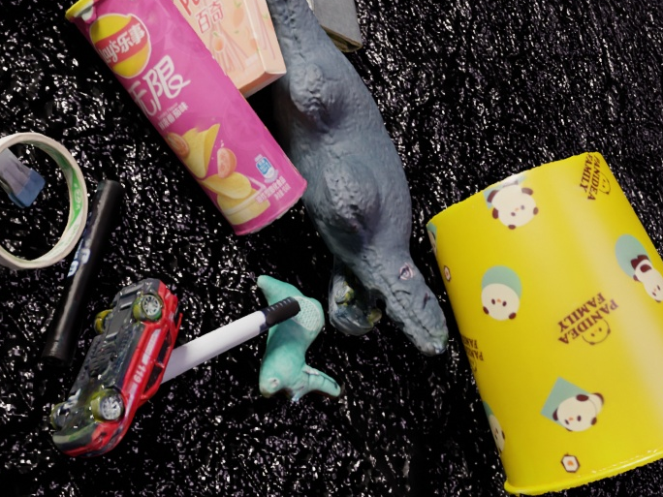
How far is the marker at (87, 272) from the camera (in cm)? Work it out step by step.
Edges: (113, 180), (52, 365)
Actual size across the line of sight ≈ 12.9 cm
Size in the image = √((113 - 52)² + (365 - 180)²) = 195 px
Focal length ≈ 890 px
Depth = focal length × actual size / size in the image = 890 × 12.9 / 195 = 58.9 cm
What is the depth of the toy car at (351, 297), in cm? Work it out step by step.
Edges: (332, 270), (379, 320)
Actual size across the line of sight ≈ 5.9 cm
Size in the image = √((379 - 332)² + (320 - 270)²) = 69 px
Depth = focal length × actual size / size in the image = 890 × 5.9 / 69 = 76.1 cm
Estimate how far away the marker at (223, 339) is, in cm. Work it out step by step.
Edges: (165, 368), (297, 300)
Actual size across the line of sight ≈ 10.5 cm
Size in the image = √((297 - 165)² + (368 - 300)²) = 148 px
Depth = focal length × actual size / size in the image = 890 × 10.5 / 148 = 63.1 cm
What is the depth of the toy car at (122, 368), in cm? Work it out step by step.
Edges: (161, 281), (72, 456)
Actual size across the line of sight ≈ 12.4 cm
Size in the image = √((161 - 72)² + (456 - 281)²) = 196 px
Depth = focal length × actual size / size in the image = 890 × 12.4 / 196 = 56.3 cm
